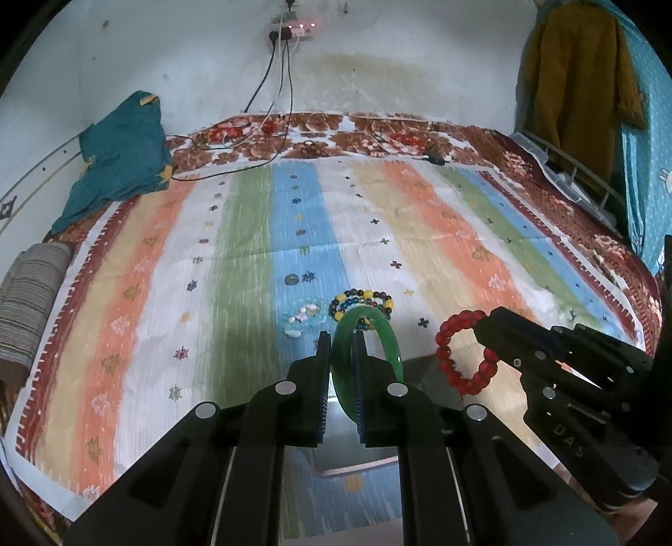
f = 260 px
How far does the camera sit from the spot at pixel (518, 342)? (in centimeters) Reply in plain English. In this image, the depth of the spot at pixel (518, 342) is roughly 11.2 centimeters.
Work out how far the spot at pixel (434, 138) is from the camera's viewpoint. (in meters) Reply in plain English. The camera sees the spot at pixel (434, 138) at a depth of 0.875 meters.
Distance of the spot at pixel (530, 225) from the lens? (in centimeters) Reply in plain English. The spot at pixel (530, 225) lies at roughly 59.0 centimeters from the camera.
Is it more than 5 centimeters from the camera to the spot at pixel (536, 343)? Yep
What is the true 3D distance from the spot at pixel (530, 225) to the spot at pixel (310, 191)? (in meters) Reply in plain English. The real-world distance between the spot at pixel (530, 225) and the spot at pixel (310, 191) is approximately 0.622 meters.
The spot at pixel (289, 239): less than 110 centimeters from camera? Yep
